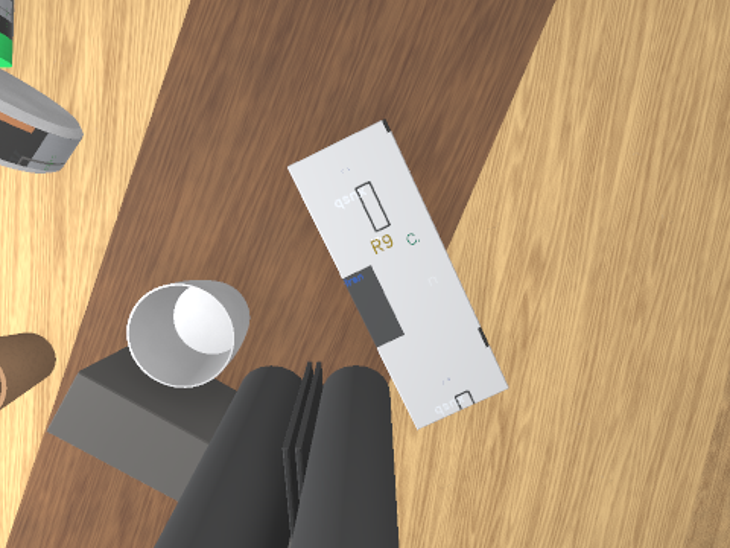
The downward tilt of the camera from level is 82 deg.
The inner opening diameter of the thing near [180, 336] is 0.06 m.
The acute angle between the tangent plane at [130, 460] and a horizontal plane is 0 deg.
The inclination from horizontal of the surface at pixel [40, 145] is 77 deg.
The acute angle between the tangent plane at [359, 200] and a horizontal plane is 0 deg.
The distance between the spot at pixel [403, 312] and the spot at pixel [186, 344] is 0.16 m.
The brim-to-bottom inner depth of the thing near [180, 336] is 0.04 m.
